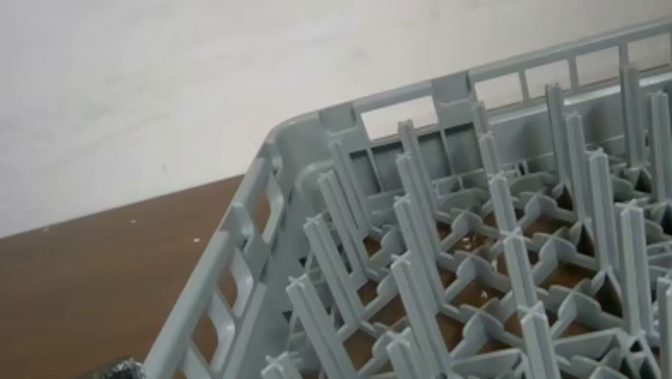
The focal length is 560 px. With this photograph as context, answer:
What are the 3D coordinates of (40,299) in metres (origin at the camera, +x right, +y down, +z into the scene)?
(-0.285, 0.107, 0.582)

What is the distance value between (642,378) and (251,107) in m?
0.496

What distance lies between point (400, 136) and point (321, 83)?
0.234 metres

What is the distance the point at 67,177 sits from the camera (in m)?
0.719

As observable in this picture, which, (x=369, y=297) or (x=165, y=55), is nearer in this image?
(x=369, y=297)

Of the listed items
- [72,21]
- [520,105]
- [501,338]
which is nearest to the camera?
[501,338]

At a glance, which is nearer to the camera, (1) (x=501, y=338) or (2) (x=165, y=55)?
(1) (x=501, y=338)

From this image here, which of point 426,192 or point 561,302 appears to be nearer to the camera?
point 561,302

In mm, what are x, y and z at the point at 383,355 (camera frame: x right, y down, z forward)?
(28, 96, 322)

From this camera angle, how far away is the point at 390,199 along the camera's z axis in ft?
1.538

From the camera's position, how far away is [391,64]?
0.600 meters

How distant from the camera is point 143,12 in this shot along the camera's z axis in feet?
1.997

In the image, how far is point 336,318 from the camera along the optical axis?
1.202 ft

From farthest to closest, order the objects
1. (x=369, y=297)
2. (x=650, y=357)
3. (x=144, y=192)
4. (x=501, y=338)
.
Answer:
(x=144, y=192) > (x=369, y=297) > (x=501, y=338) > (x=650, y=357)

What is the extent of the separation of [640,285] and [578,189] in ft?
0.394

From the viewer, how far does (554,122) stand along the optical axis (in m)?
0.384

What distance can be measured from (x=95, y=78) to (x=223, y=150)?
15.7 cm

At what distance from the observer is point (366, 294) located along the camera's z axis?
387 mm

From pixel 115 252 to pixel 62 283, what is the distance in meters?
0.056

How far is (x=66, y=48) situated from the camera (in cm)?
63.9

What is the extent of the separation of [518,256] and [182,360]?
6.41 inches

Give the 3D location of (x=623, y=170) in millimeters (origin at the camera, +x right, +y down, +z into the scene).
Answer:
(215, -14, 392)

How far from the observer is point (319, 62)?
2.000 feet
